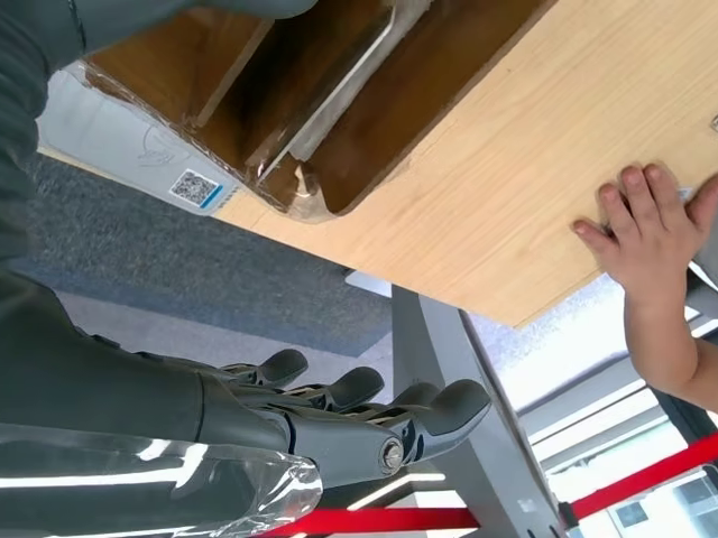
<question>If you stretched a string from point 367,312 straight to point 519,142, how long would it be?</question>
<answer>1534 millimetres</answer>
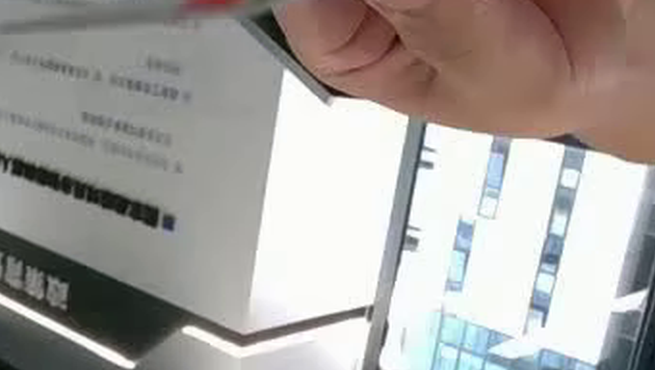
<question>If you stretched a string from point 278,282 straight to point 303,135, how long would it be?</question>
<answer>626 millimetres</answer>
